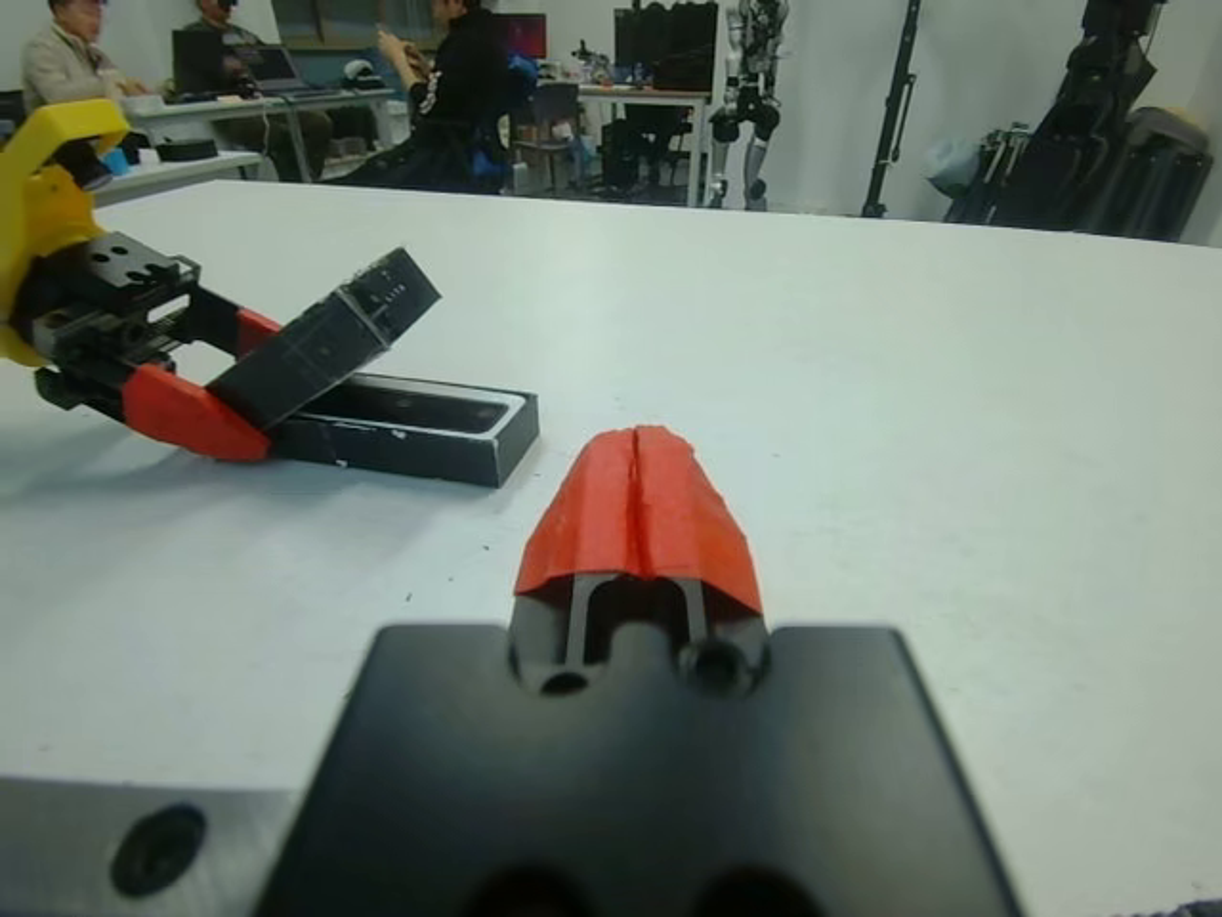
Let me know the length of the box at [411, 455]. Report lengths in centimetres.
~9.5 centimetres

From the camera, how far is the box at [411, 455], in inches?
~9.0 inches

